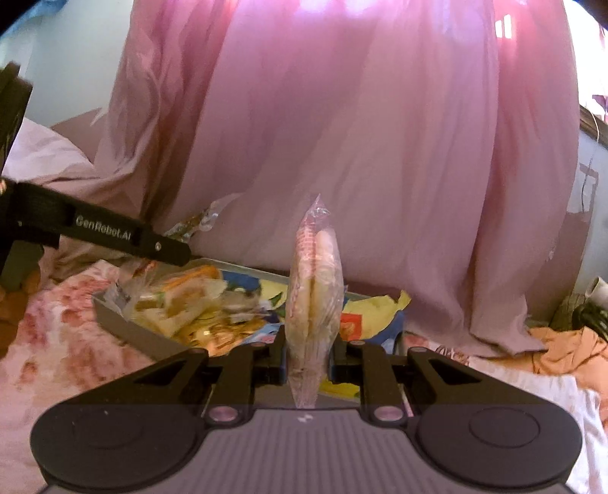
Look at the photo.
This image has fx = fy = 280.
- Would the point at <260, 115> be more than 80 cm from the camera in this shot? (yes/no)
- No
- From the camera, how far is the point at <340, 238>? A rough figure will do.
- 43 cm
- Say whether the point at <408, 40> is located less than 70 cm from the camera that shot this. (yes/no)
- Yes
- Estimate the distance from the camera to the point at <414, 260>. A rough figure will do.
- 40 cm
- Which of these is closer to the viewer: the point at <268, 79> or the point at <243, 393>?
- The point at <243, 393>
